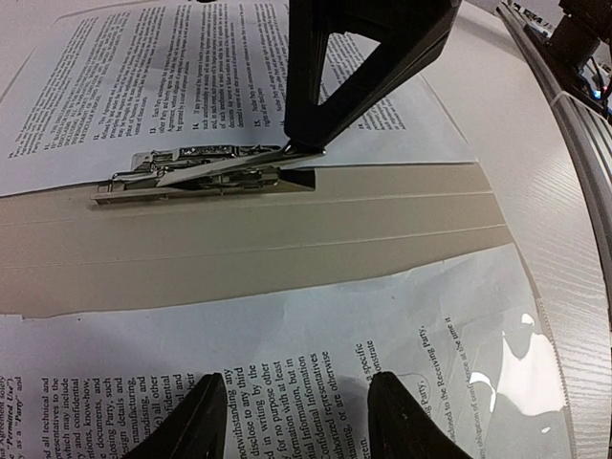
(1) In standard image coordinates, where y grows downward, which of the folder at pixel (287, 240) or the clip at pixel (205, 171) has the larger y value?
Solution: the folder
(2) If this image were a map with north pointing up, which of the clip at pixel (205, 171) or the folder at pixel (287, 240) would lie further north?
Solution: the clip
